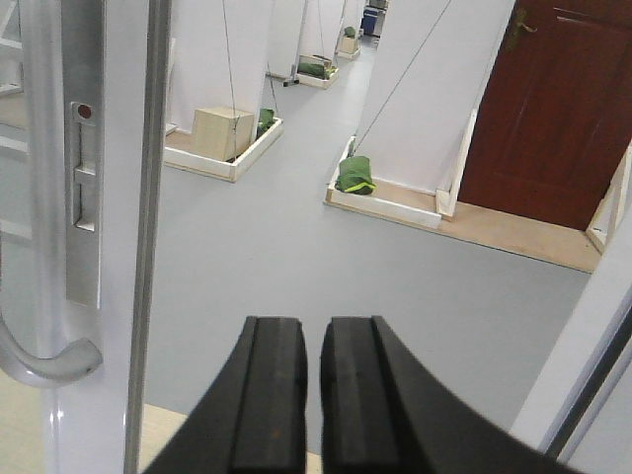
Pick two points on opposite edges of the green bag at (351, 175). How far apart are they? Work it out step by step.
Actual size ~ 17.4 cm
Endpoints: (339, 175), (370, 175)
Apparent size = 370 - 339 = 31 px
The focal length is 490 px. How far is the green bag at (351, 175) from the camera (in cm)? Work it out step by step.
Depth = focal length * actual size / apparent size = 490 * 17.4 / 31 = 275.0 cm
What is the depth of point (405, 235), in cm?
242.2
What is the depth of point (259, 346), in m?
0.098
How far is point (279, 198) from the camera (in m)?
2.524
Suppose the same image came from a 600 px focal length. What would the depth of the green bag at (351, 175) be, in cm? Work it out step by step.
Depth = focal length * actual size / apparent size = 600 * 17.4 / 31 = 336.8 cm
